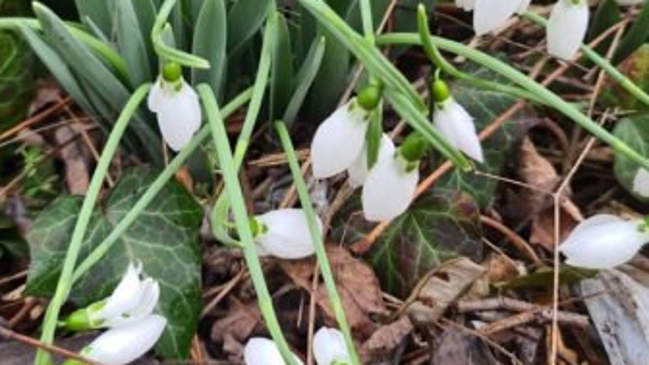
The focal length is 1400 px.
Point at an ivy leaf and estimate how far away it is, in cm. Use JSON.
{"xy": [136, 246], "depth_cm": 33.9}
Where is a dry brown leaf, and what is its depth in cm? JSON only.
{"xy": [346, 284], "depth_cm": 34.5}
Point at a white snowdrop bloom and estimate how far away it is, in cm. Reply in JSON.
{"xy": [605, 242], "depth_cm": 32.3}
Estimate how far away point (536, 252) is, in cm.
36.6
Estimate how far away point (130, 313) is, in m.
0.316
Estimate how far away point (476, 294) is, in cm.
34.8
